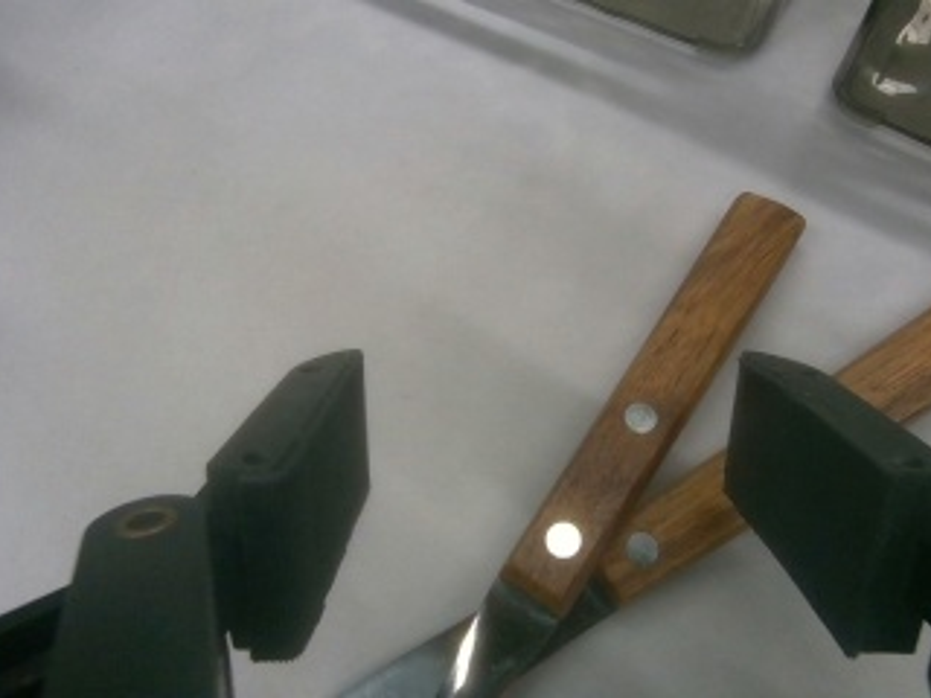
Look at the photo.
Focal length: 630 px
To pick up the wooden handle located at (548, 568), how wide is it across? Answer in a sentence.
Edge to edge, the wooden handle located at (548, 568) spans 0.5 inches.
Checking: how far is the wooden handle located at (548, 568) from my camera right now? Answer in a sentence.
Along the camera's viewing axis, the wooden handle located at (548, 568) is 4.2 inches out.
